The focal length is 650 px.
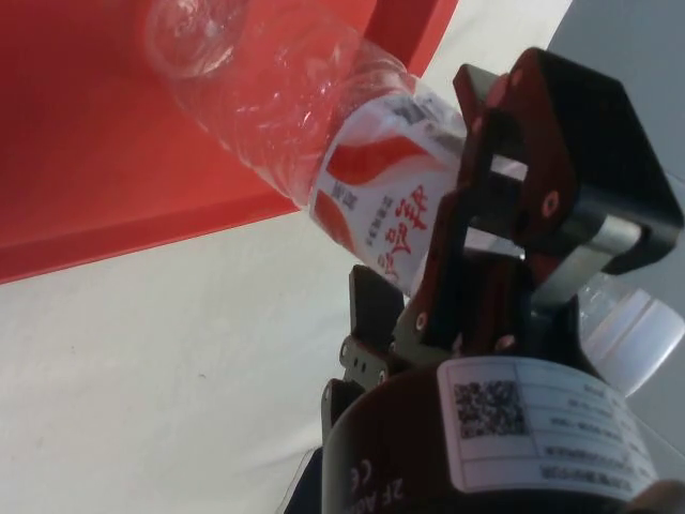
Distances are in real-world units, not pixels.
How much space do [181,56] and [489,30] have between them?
0.28 m

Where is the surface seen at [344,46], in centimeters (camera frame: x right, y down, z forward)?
(0.0, -8.2, 24.2)

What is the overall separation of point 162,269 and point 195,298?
4.9 cm

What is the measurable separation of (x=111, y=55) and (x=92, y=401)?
0.24 meters

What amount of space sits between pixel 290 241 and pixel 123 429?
0.18 m

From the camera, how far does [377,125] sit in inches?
8.49

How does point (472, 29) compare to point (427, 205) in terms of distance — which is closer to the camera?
point (427, 205)

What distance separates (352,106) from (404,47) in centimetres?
16.7

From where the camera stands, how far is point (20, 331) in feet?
1.10

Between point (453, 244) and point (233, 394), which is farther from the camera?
point (233, 394)

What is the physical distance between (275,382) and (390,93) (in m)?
0.43

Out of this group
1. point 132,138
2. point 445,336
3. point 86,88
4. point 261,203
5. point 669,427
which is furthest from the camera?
point 669,427

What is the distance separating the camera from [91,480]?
1.612ft

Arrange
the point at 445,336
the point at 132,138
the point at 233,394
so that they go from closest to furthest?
the point at 445,336
the point at 132,138
the point at 233,394

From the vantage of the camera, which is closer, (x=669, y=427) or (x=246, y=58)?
(x=246, y=58)

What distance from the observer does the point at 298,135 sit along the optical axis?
22.9 centimetres

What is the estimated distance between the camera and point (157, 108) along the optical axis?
0.30m

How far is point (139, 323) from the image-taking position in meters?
0.40

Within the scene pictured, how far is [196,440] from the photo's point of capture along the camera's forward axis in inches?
22.67

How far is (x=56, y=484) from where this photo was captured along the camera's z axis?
45.8cm

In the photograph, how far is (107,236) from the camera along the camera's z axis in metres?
0.32

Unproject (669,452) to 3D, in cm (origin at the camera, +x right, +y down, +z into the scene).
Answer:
(60.2, 34.0, 121.6)

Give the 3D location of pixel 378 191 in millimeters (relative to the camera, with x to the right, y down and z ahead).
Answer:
(11, -25, 209)
